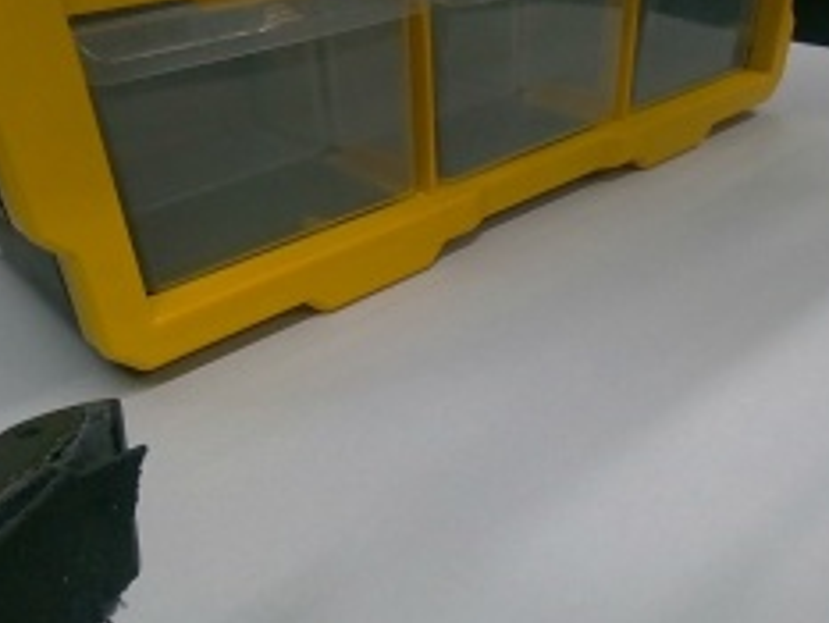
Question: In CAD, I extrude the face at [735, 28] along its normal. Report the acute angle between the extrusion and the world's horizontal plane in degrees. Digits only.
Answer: 1

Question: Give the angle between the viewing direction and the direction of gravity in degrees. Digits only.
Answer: 58

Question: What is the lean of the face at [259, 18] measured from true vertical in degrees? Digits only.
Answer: 22

